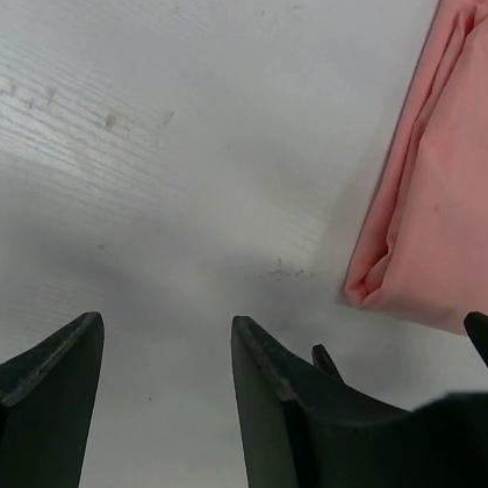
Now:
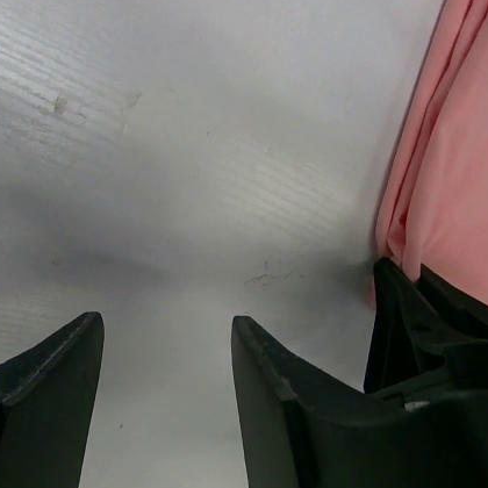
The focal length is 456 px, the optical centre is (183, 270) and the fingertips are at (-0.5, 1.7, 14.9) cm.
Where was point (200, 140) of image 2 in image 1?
[220, 151]
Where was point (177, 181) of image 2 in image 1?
[201, 185]
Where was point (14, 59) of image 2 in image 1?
[78, 86]
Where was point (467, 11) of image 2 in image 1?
[446, 46]
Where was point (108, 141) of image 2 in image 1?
[146, 150]
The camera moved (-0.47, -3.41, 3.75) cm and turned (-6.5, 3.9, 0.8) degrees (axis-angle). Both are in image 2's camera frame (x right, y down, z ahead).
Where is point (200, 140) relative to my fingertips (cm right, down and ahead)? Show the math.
Same point in image 1: (220, 151)
Lens distortion: small
With the camera's turn undone = (220, 151) rotated by (6.5, -3.9, -0.8) degrees = (188, 94)
Parallax in y = 94 - 140 = -46 px
Pixels from centre = 94 - 270 = -176 px
Depth = (focal length * move down - pixels from centre * move ahead) / parallax = (456 * (-3.41) - (-176) * 3.75) / (-46) = (-1554.96 - (-660)) / (-46) = -894.96 / (-46) = 19.5 cm
Right of the camera = (x - centre x) * depth / focal length = (200 - 183) * 19.5 / 456 = 0.7 cm
Down from the camera = (y - centre y) * depth / focal length = (140 - 270) * 19.5 / 456 = -5.6 cm
From the fingertips = (right, down, depth) - fingertips = (0.7, -5.6, 19.5) - (-0.5, 1.7, 14.9) = (1.2, -7.3, 4.6) cm
Would closing now pinch that exact spot? no
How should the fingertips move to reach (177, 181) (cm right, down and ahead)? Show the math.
Same point in image 1: (201, 185)
Lens distortion: small
With the camera's turn undone = (201, 185) rotated by (6.5, -3.9, -0.8) degrees = (168, 130)
Parallax in y = 130 - 181 = -51 px
Pixels from centre = 130 - 270 = -140 px
Depth = (focal length * move down - pixels from centre * move ahead) / parallax = (456 * (-3.41) - (-140) * 3.75) / (-51) = (-1554.96 - (-525)) / (-51) = -1029.96 / (-51) = 20.2 cm
Right of the camera = (x - centre x) * depth / focal length = (177 - 183) * 20.2 / 456 = -0.3 cm
Down from the camera = (y - centre y) * depth / focal length = (181 - 270) * 20.2 / 456 = -3.9 cm
From the fingertips = (right, down, depth) - fingertips = (-0.3, -3.9, 20.2) - (-0.5, 1.7, 14.9) = (0.2, -5.6, 5.3) cm
Would closing now pinch that exact spot? no
